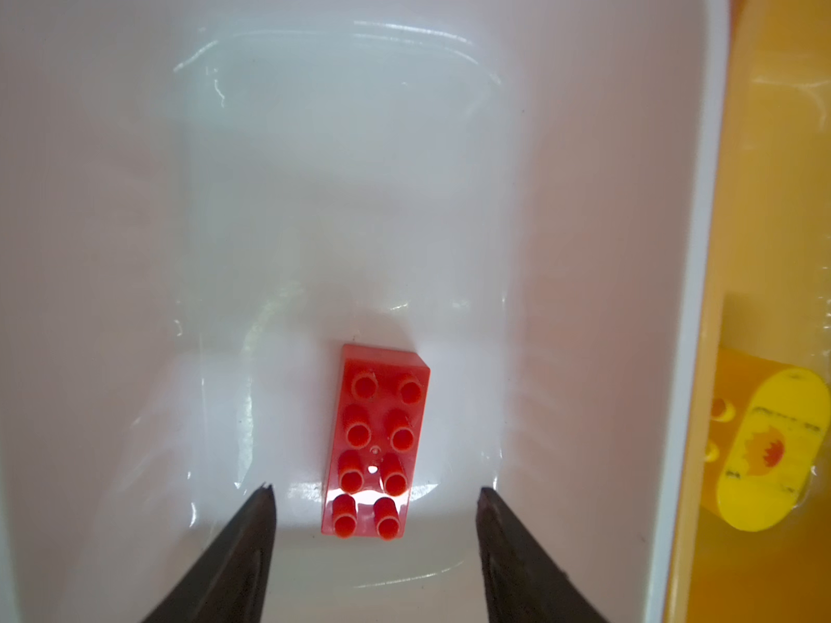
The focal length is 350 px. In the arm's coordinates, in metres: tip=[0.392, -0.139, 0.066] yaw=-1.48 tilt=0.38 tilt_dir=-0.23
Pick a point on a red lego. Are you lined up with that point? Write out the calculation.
Red lego: at (384, 377)
Where the gripper would land: (362, 448)
Offset right in the picture ≈ 0.008 m
Offset up in the picture ≈ 0.023 m
Picture right, in the arm's axes = (cos(yaw), sin(yaw)) = (cos(-1.48), sin(-1.48)) = (0.091, -0.996)
Picture up, in the arm's axes = (-sin(yaw), cos(yaw)) = (0.996, 0.091)
Move = offset right × picture right + offset up × picture up = 0.008 × (0.091, -0.996) + 0.023 × (0.996, 0.091) = (0.024, -0.006) m
Target = tip + move = (0.392, -0.139) + (0.024, -0.006) = (0.416, -0.145) m
Distance to move = √(0.024² + (-0.006)²) = 0.025 m
Lined up (within 0.02 m)? 0.025 ≥ 0.02, so no
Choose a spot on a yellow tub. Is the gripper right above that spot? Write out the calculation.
Yellow tub: at (758, 288)
Where the gripper would land: (362, 448)
Offset right in the picture ≈ 0.188 m
Offset up in the picture ≈ 0.049 m
Picture right, in the arm's axes = (cos(yaw), sin(yaw)) = (cos(-1.48), sin(-1.48)) = (0.091, -0.996)
Picture up, in the arm's axes = (-sin(yaw), cos(yaw)) = (0.996, 0.091)
Move = offset right × picture right + offset up × picture up = 0.188 × (0.091, -0.996) + 0.049 × (0.996, 0.091) = (0.066, -0.183) m
Target = tip + move = (0.392, -0.139) + (0.066, -0.183) = (0.458, -0.322) m
Distance to move = √(0.066² + (-0.183)²) = 0.195 m
Lined up (within 0.02 m)? 0.195 ≥ 0.02, so no
